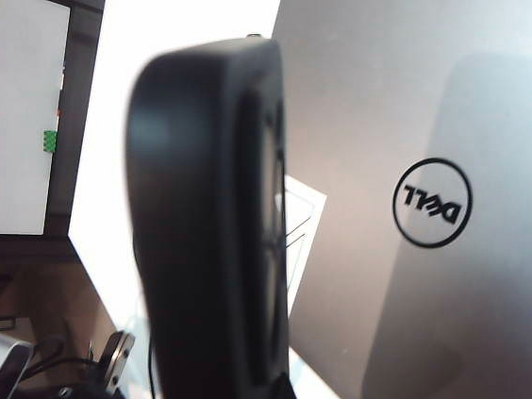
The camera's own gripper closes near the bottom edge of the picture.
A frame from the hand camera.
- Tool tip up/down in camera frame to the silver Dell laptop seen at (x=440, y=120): Up
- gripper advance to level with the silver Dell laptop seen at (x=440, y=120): 4.9in
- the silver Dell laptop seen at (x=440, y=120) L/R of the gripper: Right
